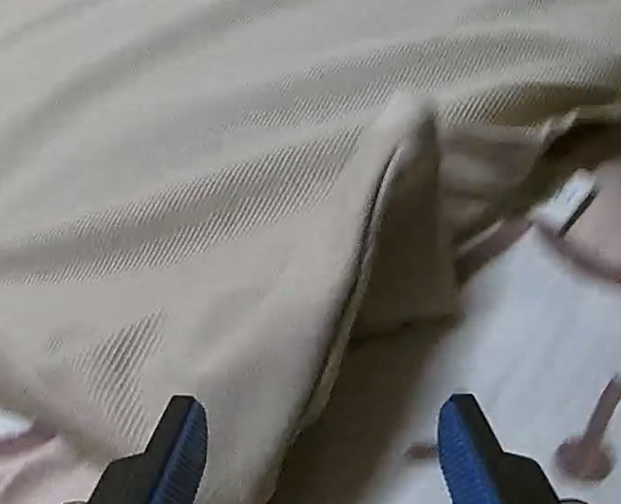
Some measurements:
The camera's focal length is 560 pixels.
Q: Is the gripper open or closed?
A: Open
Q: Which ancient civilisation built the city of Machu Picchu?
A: The Inca
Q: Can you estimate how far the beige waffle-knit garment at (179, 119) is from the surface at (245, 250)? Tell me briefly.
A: distance from the surface at (245, 250) to the beige waffle-knit garment at (179, 119) is roughly 10.4cm
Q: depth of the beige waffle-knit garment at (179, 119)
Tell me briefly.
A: The beige waffle-knit garment at (179, 119) has a depth from the camera of 30.0cm.
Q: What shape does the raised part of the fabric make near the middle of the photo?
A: It rises into a narrow, rounded peak like a tent.
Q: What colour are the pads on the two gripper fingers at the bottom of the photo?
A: Dark blue and black
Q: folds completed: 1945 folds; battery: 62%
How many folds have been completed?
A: 1945 folds
